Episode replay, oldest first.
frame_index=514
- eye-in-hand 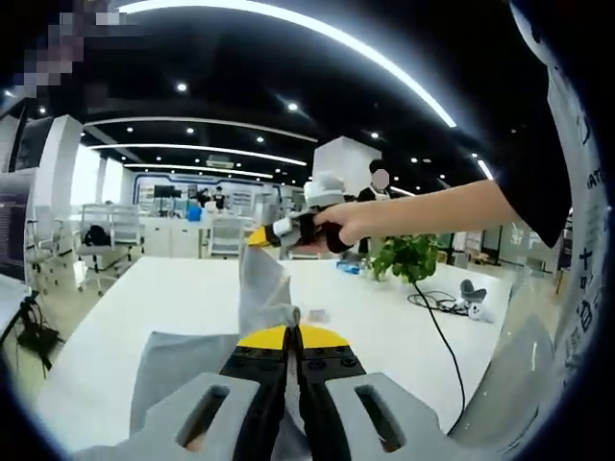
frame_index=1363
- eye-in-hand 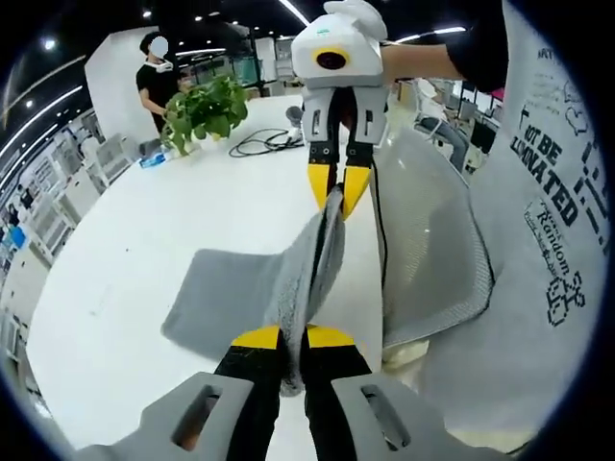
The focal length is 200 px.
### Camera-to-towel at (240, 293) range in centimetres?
31 centimeters

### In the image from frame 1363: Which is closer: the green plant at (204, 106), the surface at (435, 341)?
The surface at (435, 341)

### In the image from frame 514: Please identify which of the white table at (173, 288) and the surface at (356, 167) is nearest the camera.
The white table at (173, 288)

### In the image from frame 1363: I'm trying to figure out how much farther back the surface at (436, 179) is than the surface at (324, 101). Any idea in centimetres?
14 centimeters

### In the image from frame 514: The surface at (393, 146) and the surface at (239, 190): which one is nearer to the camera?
The surface at (393, 146)

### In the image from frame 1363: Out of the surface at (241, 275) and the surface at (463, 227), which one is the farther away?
The surface at (241, 275)

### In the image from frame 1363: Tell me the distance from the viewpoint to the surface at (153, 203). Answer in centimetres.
52 centimeters

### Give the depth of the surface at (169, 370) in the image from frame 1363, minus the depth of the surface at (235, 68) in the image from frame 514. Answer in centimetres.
-186 centimeters

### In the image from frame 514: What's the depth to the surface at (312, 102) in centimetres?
291 centimeters

